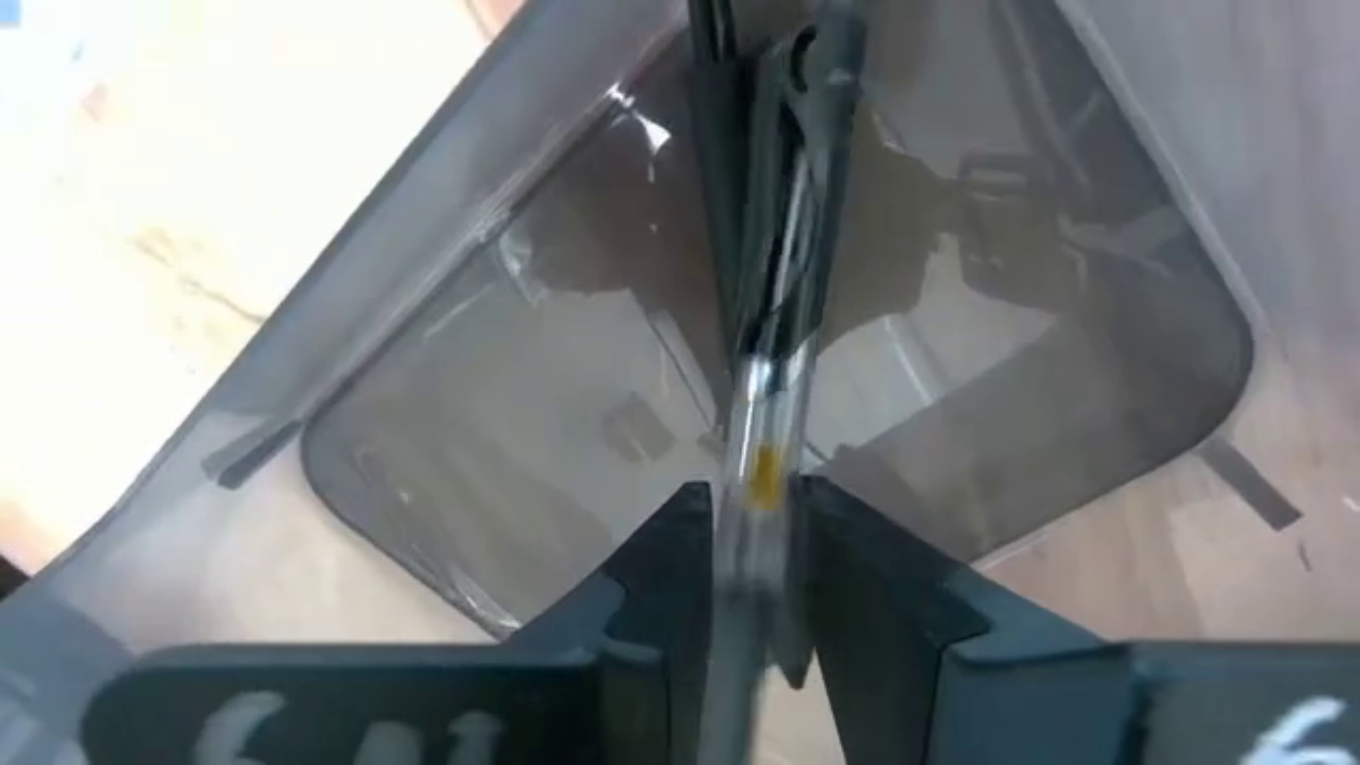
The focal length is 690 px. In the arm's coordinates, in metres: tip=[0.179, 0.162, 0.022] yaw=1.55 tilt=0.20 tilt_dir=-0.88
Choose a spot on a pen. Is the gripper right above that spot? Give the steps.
Pen: pixel (749, 434)
Spot straight below the gripper: (750, 509)
Offset right in the picture ≈ 0.000 m
Offset up in the picture ≈ 0.014 m
Picture right, in the arm's axes = (cos(yaw), sin(yaw)) = (cos(1.55), sin(1.55)) = (0.021, 1.000)
Picture up, in the arm's axes = (-sin(yaw), cos(yaw)) = (-1.000, 0.021)
Move = offset right × picture right + offset up × picture up = 0.000 × (0.021, 1.000) + 0.014 × (-1.000, 0.021) = (-0.014, 0.000) m
Goal = tip + move = (0.179, 0.162) + (-0.014, 0.000) = (0.165, 0.162) m
Length of the move = √((-0.014)² + 0.000²) = 0.014 m
Lined up (within 0.02 m)? 0.014 < 0.02, so yes
